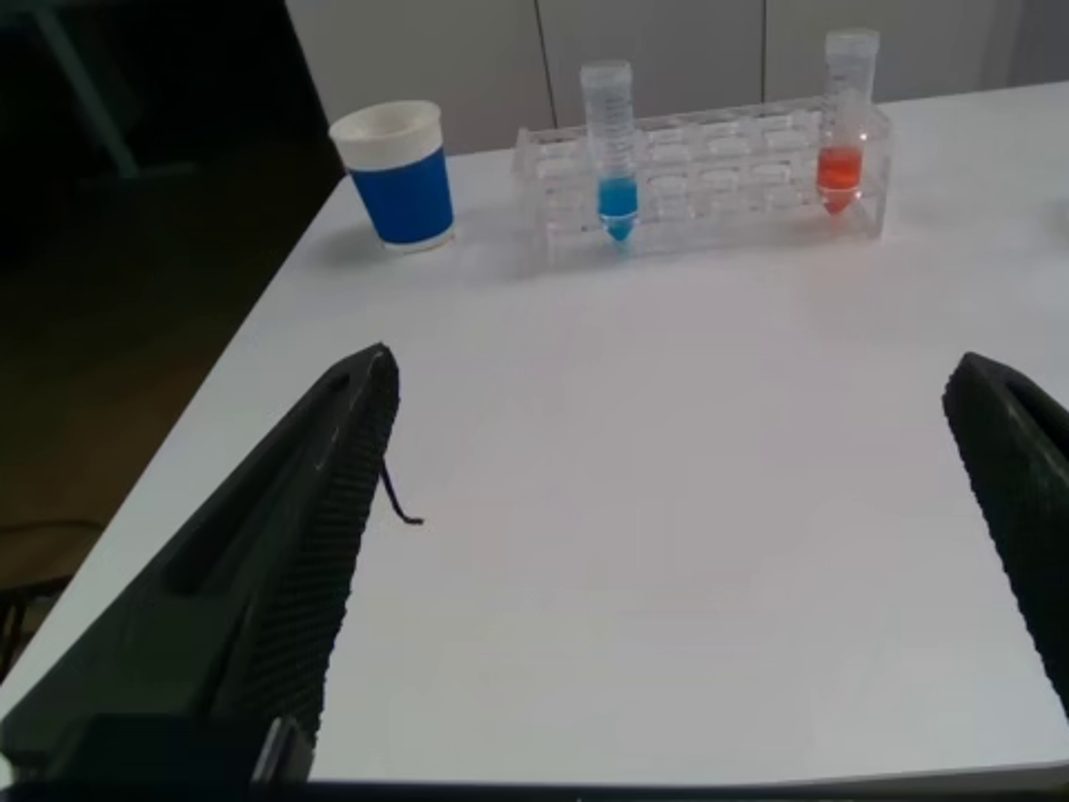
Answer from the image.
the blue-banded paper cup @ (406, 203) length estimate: 0.11 m
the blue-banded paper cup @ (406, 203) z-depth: 0.51 m
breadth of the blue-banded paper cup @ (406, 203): 0.06 m
